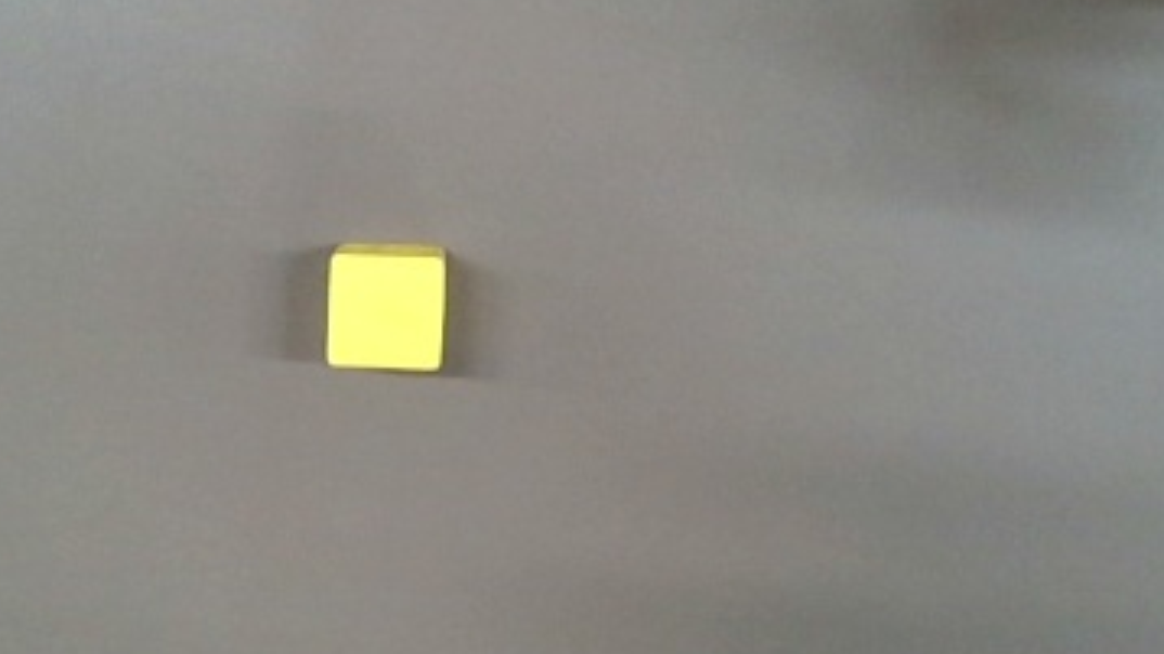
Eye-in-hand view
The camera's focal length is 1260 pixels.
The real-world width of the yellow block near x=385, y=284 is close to 4.9 centimeters.
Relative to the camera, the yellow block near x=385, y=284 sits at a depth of 54.2 centimeters.
